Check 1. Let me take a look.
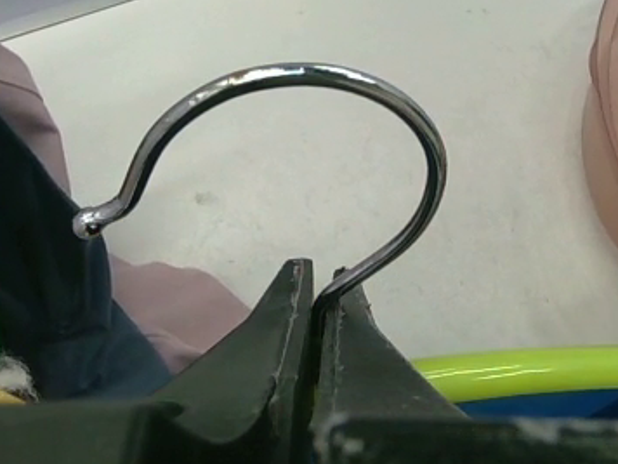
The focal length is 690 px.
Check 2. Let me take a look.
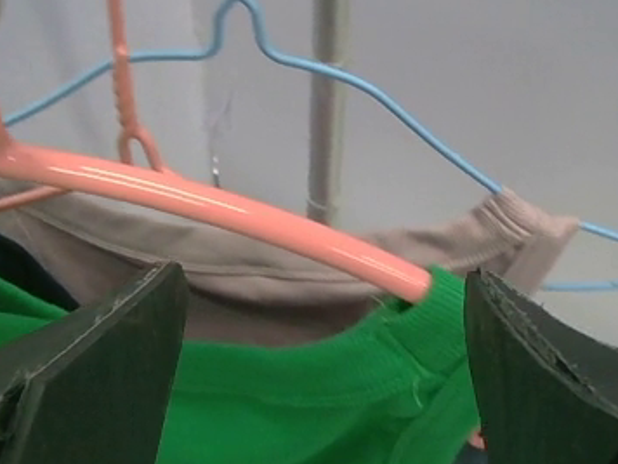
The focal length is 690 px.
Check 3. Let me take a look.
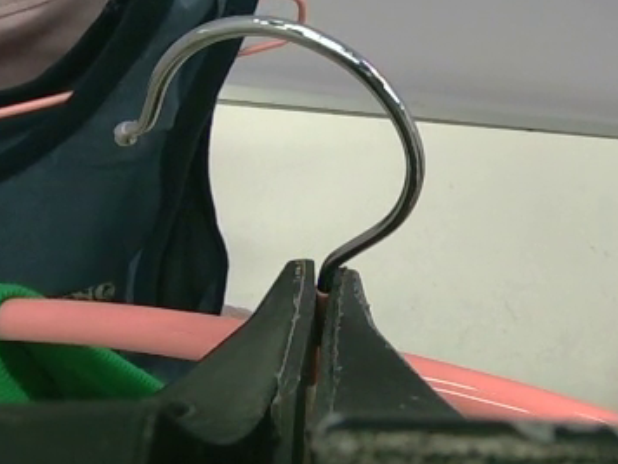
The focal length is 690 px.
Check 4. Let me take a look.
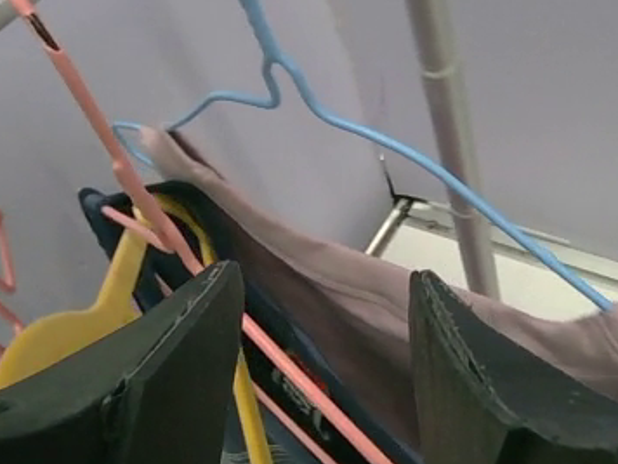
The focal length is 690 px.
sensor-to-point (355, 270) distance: 327 mm
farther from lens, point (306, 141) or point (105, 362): point (306, 141)
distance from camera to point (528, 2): 505 mm
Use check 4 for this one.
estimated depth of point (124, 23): 450 mm
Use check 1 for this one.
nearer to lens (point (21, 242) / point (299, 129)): point (21, 242)
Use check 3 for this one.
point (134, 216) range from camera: 418 mm
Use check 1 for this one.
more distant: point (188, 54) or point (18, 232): point (188, 54)
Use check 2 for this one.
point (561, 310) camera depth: 698 mm
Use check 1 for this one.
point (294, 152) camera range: 630 mm
